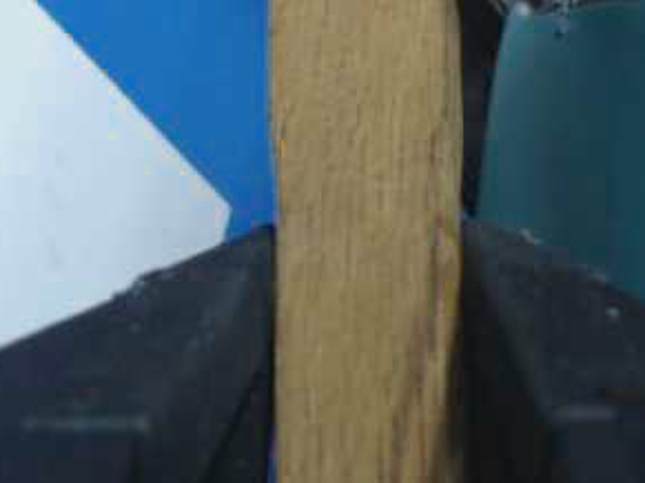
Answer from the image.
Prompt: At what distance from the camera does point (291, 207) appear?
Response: 13.6 cm.

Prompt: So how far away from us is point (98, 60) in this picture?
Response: 53.5 cm.

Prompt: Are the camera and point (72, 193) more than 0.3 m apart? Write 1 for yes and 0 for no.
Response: 1

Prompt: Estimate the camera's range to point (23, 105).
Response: 48.7 cm.

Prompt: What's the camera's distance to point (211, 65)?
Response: 60.0 cm.

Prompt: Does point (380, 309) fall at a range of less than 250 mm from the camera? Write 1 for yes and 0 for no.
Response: 1

